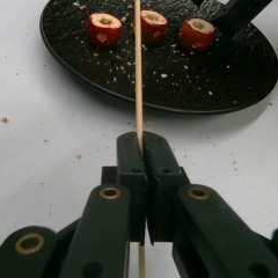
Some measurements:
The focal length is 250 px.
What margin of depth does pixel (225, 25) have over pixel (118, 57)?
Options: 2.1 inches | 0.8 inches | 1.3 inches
1.3 inches
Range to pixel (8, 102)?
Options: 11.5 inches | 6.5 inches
6.5 inches
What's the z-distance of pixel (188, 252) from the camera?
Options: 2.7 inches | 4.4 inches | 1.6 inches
2.7 inches
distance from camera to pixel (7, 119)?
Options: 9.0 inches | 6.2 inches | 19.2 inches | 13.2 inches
6.2 inches
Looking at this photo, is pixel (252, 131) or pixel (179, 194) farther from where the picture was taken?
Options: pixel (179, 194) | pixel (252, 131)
pixel (252, 131)
